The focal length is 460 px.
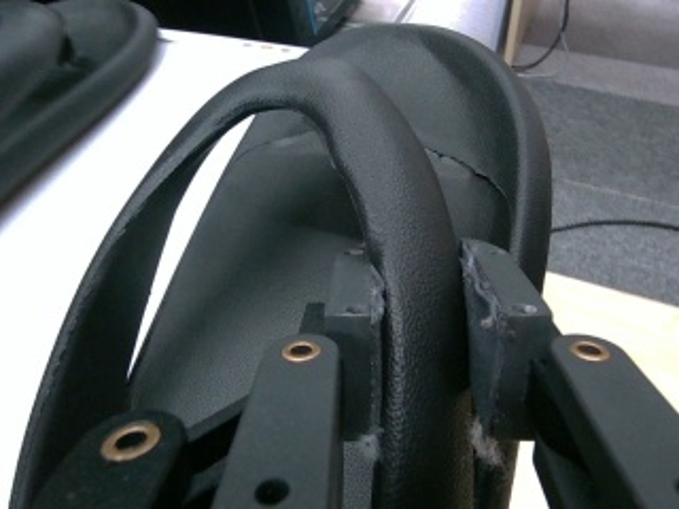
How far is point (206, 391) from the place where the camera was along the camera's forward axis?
169 mm

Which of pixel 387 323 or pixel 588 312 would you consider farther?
pixel 588 312

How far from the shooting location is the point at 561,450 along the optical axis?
6.7 centimetres

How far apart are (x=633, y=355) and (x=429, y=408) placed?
29.9 cm

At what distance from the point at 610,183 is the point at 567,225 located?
0.184 metres

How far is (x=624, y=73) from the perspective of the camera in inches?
52.89

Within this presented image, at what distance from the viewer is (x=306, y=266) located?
0.174 metres

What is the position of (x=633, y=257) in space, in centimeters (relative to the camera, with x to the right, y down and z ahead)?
(68.7, 0.7, 101.6)

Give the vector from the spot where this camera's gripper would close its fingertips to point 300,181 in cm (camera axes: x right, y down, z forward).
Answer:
(-3.4, -3.6, 7.7)

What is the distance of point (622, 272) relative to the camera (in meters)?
1.002

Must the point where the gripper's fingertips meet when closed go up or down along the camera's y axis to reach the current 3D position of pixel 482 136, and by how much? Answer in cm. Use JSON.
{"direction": "up", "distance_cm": 5.1}

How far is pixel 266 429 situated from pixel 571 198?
4.082 feet

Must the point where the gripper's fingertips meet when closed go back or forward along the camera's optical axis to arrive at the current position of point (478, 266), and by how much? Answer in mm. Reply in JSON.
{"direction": "back", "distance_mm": 20}

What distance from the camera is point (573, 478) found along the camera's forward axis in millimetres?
63

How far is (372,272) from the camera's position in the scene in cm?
9.2

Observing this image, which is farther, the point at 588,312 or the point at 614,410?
the point at 588,312

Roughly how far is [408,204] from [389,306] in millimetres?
22

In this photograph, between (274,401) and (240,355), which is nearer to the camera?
(274,401)

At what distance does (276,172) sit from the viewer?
0.195m

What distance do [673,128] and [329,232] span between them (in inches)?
56.62

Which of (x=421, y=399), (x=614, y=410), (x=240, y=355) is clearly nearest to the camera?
(x=614, y=410)

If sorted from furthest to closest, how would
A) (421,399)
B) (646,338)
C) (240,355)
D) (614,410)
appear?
(646,338)
(240,355)
(421,399)
(614,410)

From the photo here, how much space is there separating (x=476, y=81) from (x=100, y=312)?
0.168 meters

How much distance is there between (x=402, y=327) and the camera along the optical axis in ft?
0.285

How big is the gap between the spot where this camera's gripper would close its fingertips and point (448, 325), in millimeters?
23

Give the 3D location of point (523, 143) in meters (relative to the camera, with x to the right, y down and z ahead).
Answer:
(0.064, -0.039, 0.155)

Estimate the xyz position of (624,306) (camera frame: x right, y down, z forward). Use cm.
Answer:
(21.6, 3.9, 32.9)
